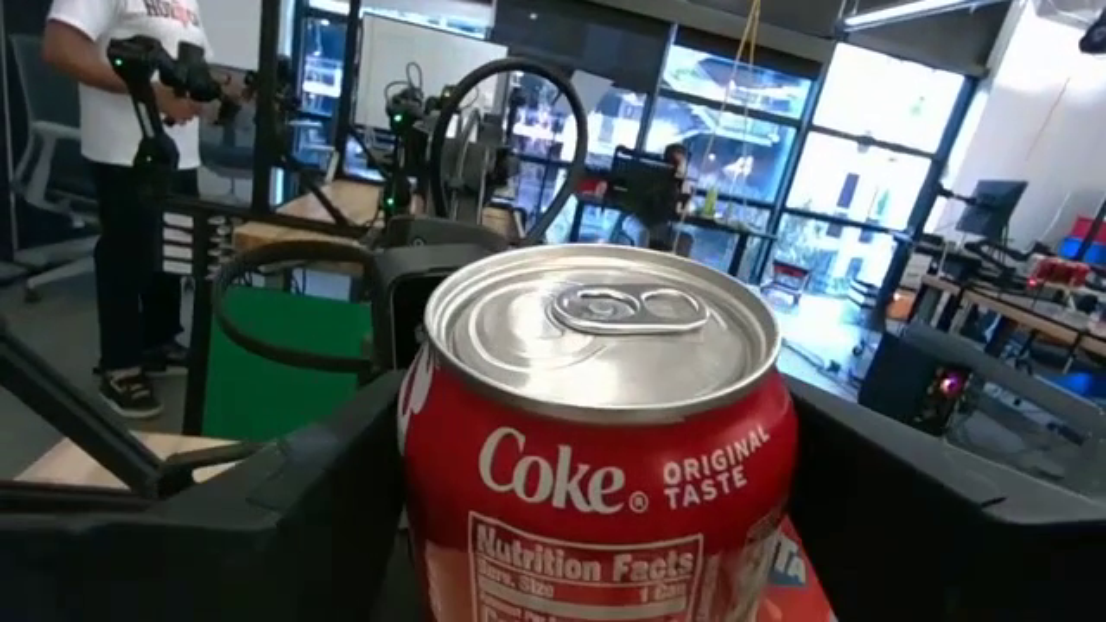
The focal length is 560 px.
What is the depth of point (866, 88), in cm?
423.9
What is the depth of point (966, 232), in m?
3.50
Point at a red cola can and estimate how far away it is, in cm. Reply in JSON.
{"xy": [597, 415], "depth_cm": 7.0}
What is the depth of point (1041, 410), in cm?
265.9
